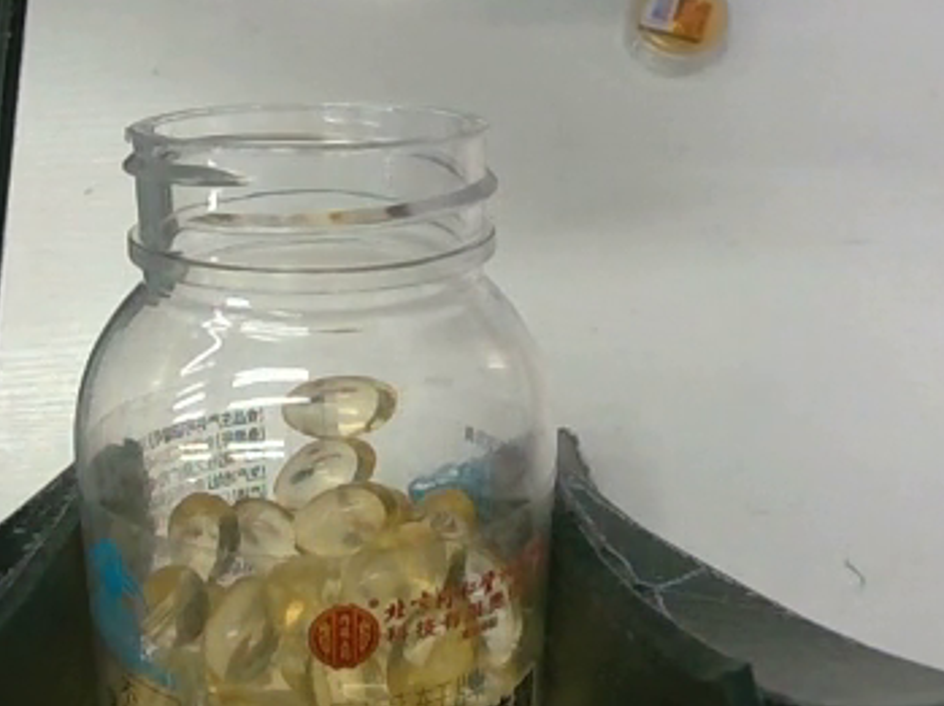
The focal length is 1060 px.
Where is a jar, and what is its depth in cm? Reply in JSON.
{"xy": [317, 439], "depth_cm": 9.1}
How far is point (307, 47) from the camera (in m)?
0.435
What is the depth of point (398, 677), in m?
0.096
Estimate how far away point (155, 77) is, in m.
0.436
